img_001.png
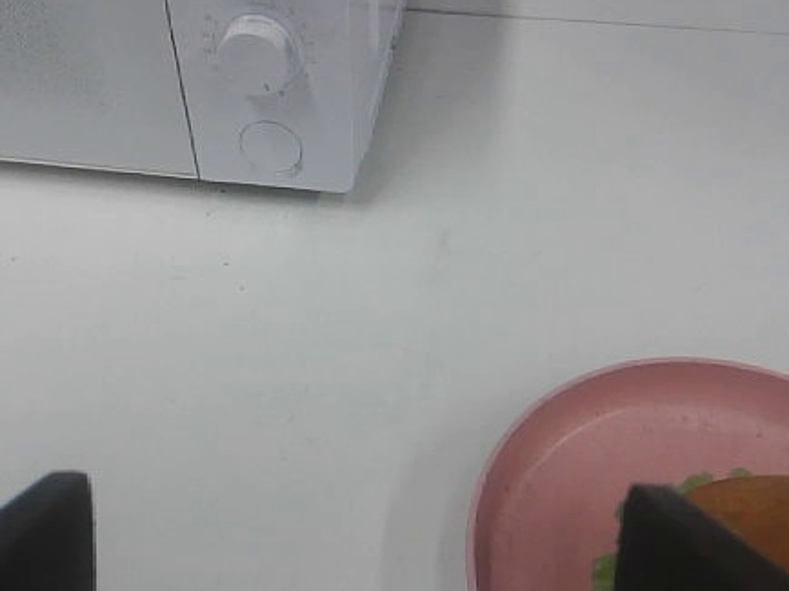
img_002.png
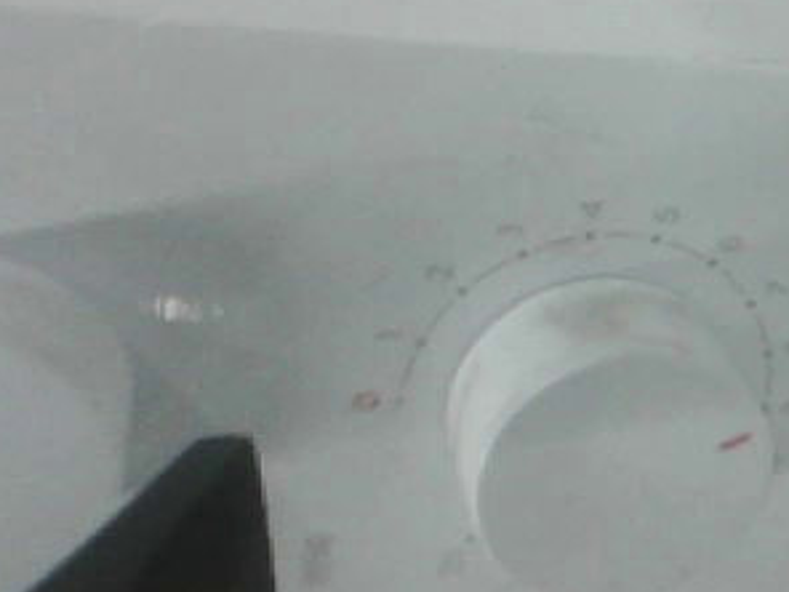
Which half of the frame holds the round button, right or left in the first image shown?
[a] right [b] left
[b]
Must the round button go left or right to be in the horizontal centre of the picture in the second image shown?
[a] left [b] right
[a]
